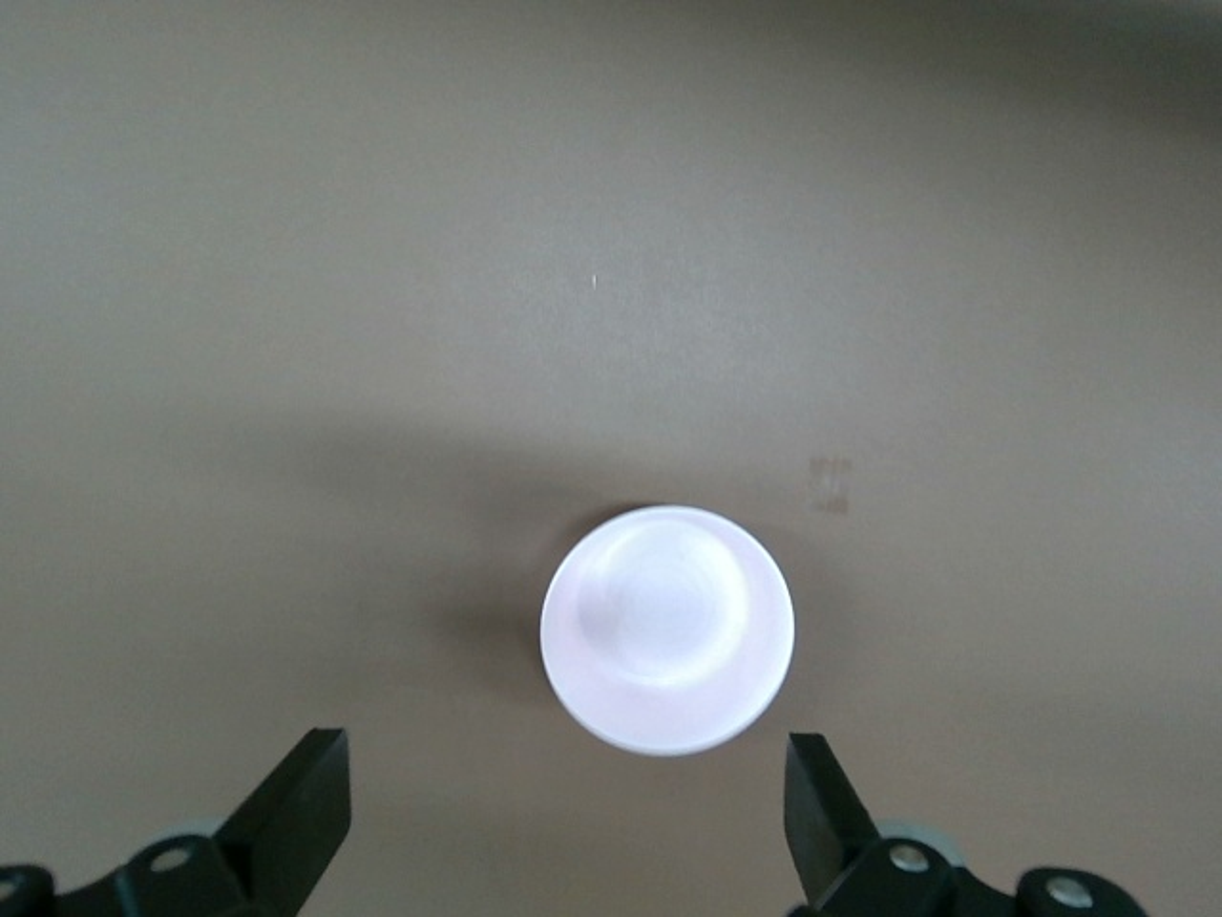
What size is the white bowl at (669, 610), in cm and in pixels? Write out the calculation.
True size ≈ 12.7 cm
Opposite edges: (541, 630), (793, 630)
Size in the image = 793 - 541 = 252 px
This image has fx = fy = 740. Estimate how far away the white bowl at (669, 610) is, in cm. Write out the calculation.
Distance = focal length · true size / size in the image = 740 · 12.7 / 252 = 37.3 cm
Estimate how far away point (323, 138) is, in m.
0.36
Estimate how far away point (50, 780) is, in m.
0.40
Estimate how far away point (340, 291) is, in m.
0.37
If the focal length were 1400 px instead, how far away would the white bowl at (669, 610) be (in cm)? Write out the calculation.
Distance = focal length · true size / size in the image = 1400 · 12.7 / 252 = 70.6 cm
